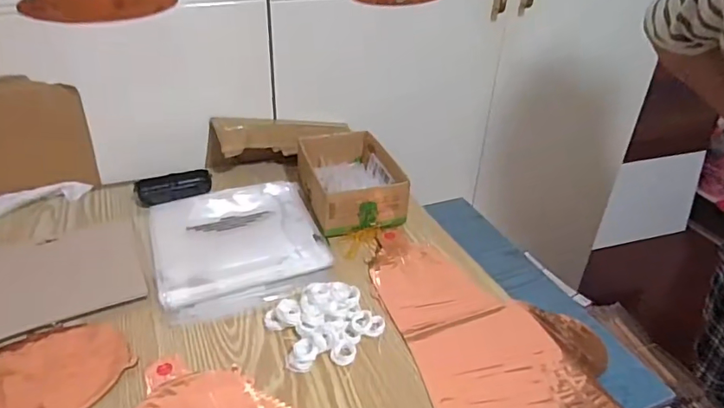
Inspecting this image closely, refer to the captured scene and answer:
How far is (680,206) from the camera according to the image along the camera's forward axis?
2.234m

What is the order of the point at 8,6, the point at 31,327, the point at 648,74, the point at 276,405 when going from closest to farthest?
the point at 276,405
the point at 31,327
the point at 8,6
the point at 648,74

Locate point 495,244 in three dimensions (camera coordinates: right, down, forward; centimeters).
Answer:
(18.9, 5.7, 72.2)

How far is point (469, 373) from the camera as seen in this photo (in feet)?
1.698

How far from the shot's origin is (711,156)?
222.8 centimetres

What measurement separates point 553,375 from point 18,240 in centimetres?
68.6

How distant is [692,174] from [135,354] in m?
2.403

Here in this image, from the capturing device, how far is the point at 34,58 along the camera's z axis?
687 millimetres

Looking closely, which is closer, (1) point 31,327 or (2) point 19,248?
(1) point 31,327

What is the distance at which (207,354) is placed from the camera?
20.90 inches

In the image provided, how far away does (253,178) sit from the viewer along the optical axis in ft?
2.847

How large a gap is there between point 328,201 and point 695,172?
2.167m

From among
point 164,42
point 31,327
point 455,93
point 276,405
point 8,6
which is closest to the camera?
point 276,405

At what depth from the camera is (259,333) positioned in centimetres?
55.6

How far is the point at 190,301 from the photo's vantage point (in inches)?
22.94

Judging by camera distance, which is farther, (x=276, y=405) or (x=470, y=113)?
(x=470, y=113)

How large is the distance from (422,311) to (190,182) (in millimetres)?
416

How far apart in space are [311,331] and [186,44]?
0.503 meters

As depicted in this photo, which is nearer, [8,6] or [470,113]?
[8,6]

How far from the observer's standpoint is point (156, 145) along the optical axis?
0.830 meters

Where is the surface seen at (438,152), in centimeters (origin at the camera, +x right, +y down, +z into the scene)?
(17.1, -11.8, 112.8)

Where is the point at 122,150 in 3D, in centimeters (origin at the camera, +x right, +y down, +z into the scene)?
(-38.8, -8.7, 79.7)

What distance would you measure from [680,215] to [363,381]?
227.0 cm
